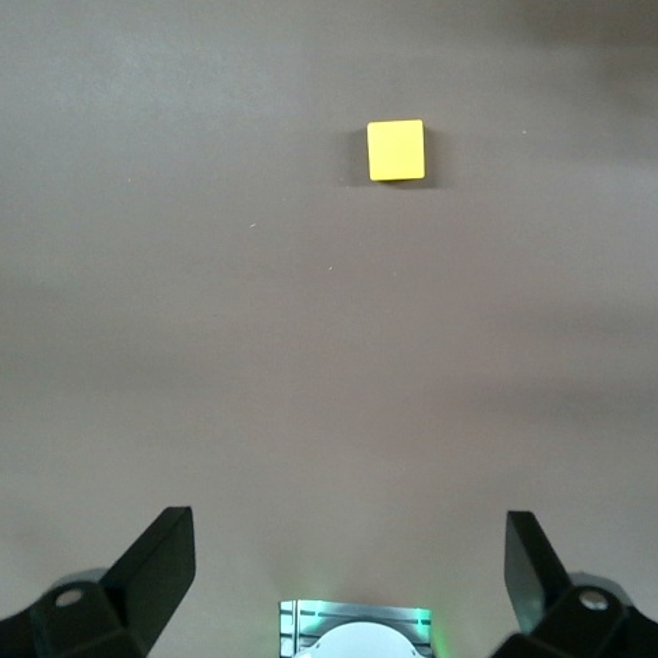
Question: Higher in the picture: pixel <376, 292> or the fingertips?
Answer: Pixel <376, 292>.

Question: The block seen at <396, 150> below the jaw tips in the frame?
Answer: No.

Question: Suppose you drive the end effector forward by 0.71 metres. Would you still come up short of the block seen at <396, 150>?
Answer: No.

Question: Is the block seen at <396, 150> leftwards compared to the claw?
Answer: No.

